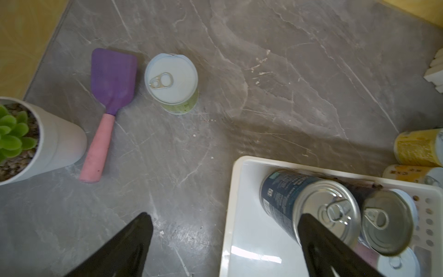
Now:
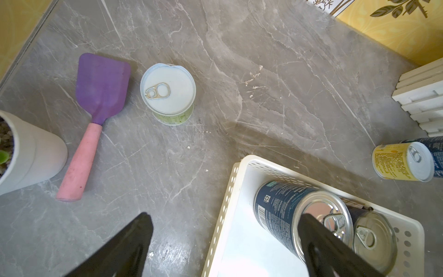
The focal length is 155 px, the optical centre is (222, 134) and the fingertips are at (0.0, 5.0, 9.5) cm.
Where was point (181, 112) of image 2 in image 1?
[184, 100]
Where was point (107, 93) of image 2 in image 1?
[118, 86]
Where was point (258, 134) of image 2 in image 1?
[265, 122]
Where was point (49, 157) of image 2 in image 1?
[71, 144]
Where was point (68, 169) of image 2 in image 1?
[87, 155]
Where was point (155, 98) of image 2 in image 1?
[159, 88]
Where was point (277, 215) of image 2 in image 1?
[279, 209]
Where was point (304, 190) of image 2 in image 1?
[303, 181]
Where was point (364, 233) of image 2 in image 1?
[373, 213]
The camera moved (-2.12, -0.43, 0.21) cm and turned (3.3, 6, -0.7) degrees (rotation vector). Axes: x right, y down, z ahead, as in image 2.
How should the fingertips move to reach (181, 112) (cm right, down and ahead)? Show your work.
Same point in image 1: (184, 100)
Lens distortion: small
Corrected for the turn = (184, 100) rotated by (-3.3, -6, 0.7) degrees = (167, 108)
Disparity in x = 167 - 181 = -14 px
Pixels from centre = 167 - 222 = -55 px
Depth = (focal length * move right - pixels from centre * move ahead) / disparity = (155 * (-2.12) - (-55) * 0.21) / (-14) = (-328.6 - (-11.55)) / (-14) = -317.05 / (-14) = 22.6 cm
Right of the camera ≈ -6.0 cm
Down from the camera ≈ -3.0 cm
Offset = (right, down, depth) - fingertips = (-6.0, -3.0, 22.6) - (0.0, 5.0, 9.5) = (-6.0, -8.0, 13.1) cm
If I closed now, would that point be between the fingertips? no
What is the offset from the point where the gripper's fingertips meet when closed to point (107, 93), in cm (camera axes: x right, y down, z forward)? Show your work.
Same point in image 1: (118, 86)
Lens distortion: small
Corrected for the turn = (118, 86) rotated by (-3.3, -6, 0.7) degrees = (95, 91)
Disparity in x = 95 - 107 = -12 px
Pixels from centre = 95 - 222 = -127 px
Depth = (focal length * move right - pixels from centre * move ahead) / disparity = (155 * (-2.12) - (-127) * 0.21) / (-12) = (-328.6 - (-26.67)) / (-12) = -301.93 / (-12) = 25.2 cm
Right of the camera ≈ -18.7 cm
Down from the camera ≈ -6.2 cm
Offset = (right, down, depth) - fingertips = (-18.7, -6.2, 25.2) - (0.0, 5.0, 9.5) = (-18.7, -11.2, 15.7) cm
If I closed now, would that point be between the fingertips? no
